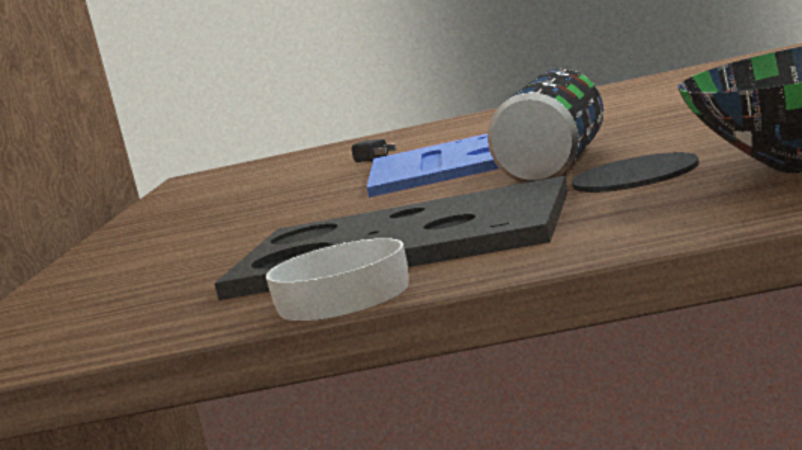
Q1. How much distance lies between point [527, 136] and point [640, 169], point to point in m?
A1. 0.09 metres

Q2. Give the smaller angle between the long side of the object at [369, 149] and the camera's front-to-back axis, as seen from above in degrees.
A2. 43°

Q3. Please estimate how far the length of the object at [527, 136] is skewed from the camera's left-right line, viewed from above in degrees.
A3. 72°

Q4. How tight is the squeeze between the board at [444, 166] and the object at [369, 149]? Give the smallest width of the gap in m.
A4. 0.03 metres

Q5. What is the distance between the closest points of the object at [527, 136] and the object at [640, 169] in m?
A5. 0.01 metres

